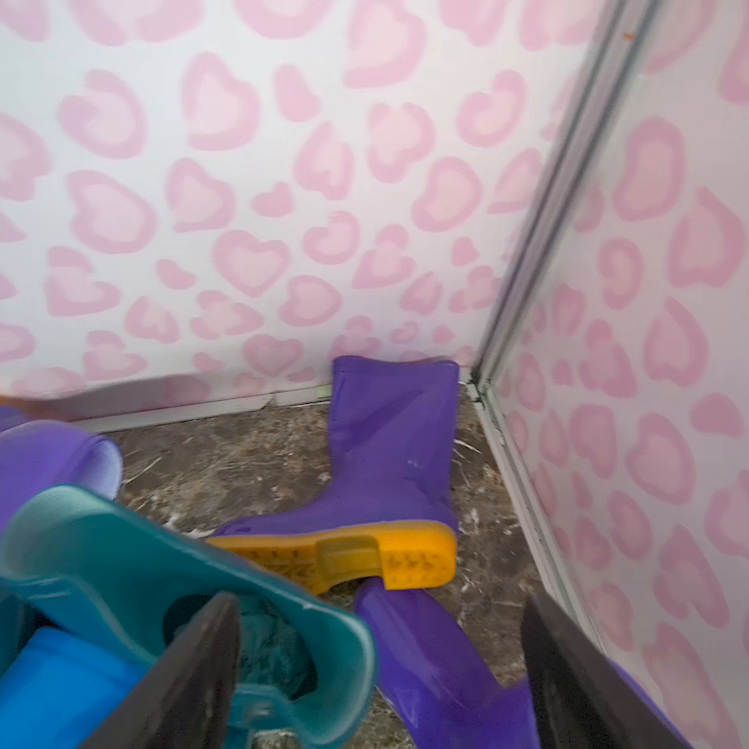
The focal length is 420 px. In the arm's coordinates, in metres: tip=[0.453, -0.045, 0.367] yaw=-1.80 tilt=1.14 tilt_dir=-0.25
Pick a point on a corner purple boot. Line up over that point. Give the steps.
Corner purple boot: pixel (393, 447)
Going straight down, the gripper lands at: (368, 666)
Offset right in the image ≈ 0.029 m
Offset up in the image ≈ 0.208 m
Image right, in the arm's axes = (cos(yaw), sin(yaw)) = (cos(-1.80), sin(-1.80)) = (-0.227, -0.974)
Image up, in the arm's axes = (-sin(yaw), cos(yaw)) = (0.974, -0.227)
Move = offset right × image right + offset up × image up = 0.029 × (-0.227, -0.974) + 0.208 × (0.974, -0.227) = (0.196, -0.075) m
New position = tip + move = (0.453, -0.045) + (0.196, -0.075) = (0.649, -0.120) m
Distance to move = √(0.196² + (-0.075)²) = 0.210 m
Lined up before the move (within 0.02 m)? 0.210 ≥ 0.02, so no
